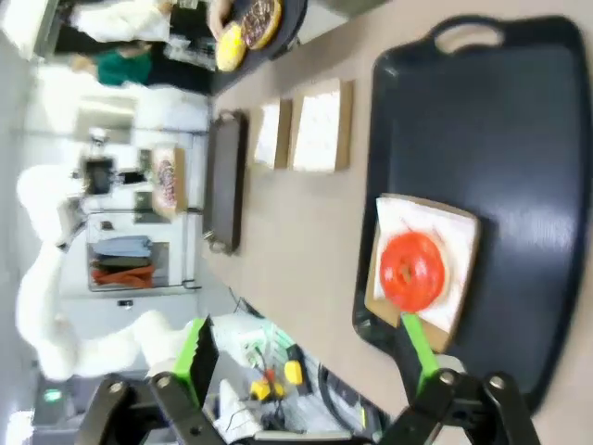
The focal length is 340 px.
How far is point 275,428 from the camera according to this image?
0.960 m

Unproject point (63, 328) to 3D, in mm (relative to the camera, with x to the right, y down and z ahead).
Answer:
(-634, 264, 714)

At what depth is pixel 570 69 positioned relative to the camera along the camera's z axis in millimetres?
215

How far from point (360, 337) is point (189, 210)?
160.39 inches

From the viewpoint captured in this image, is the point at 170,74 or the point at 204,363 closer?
the point at 204,363

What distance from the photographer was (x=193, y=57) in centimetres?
273.8

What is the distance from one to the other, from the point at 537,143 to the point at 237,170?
701 mm

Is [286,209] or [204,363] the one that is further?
[286,209]

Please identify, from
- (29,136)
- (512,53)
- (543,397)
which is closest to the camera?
(543,397)

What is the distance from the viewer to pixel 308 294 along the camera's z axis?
60.4 centimetres

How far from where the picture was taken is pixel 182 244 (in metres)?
4.229

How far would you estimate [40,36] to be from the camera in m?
2.708

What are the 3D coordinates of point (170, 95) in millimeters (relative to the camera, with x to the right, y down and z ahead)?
(-1704, -1751, 3914)

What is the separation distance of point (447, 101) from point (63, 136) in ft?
14.617

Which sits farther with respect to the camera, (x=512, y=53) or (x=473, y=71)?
(x=473, y=71)

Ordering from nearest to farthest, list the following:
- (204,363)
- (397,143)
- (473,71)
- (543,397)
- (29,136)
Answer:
(204,363) → (543,397) → (473,71) → (397,143) → (29,136)

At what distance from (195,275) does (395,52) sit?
14.198ft

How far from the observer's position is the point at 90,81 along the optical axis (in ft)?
11.181

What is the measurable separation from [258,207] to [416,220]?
47.7cm

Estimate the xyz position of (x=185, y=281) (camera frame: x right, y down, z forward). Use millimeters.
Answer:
(-1543, 690, 4292)

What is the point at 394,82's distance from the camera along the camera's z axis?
1.352ft

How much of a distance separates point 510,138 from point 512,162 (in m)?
0.025

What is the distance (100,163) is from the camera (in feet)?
2.065
